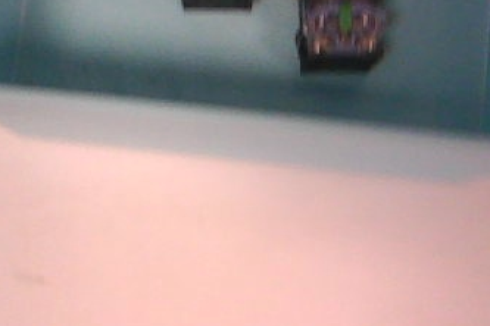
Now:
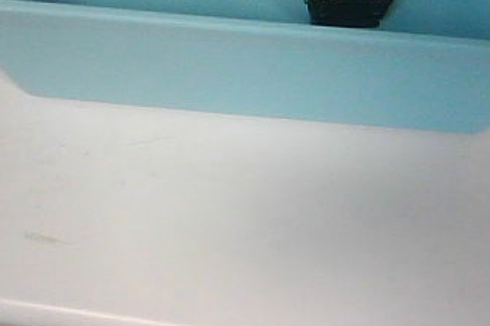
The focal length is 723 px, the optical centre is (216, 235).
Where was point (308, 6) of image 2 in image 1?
[298, 52]
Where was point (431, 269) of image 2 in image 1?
[411, 317]
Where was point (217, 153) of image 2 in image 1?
[204, 196]
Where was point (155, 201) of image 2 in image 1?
[142, 244]
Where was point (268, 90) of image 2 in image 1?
[255, 149]
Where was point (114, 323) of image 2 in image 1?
out of view
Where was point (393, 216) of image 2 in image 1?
[376, 263]
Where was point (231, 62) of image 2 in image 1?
[217, 135]
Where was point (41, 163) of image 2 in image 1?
[30, 204]
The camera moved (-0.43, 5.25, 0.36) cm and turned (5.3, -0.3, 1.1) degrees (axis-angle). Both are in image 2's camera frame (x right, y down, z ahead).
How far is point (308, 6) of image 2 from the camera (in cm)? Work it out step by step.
In image 1: (298, 52)
Lens distortion: small
Without the rotation = (298, 52) rotated by (-5.3, 0.3, -1.1) degrees = (297, 120)
Parallax in y = 120 - 6 = 114 px
Pixels from centre = 120 - 235 = -115 px
Depth = (focal length * move down - pixels from centre * move ahead) / parallax = (723 * 5.25 - (-115) * 0.36) / 114 = (3795.75 - (-41.4)) / 114 = 3837.15 / 114 = 33.7 cm
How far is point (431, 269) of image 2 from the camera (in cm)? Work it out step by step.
In image 1: (411, 317)
Lens distortion: small
Without the rotation = (411, 317) rotated by (-5.3, 0.3, -1.1) degrees = (420, 382)
Parallax in y = 382 - 269 = 113 px
Pixels from centre = 382 - 235 = 147 px
Depth = (focal length * move down - pixels from centre * move ahead) / parallax = (723 * 5.25 - 147 * 0.36) / 113 = (3795.75 - 52.92) / 113 = 3742.83 / 113 = 33.1 cm
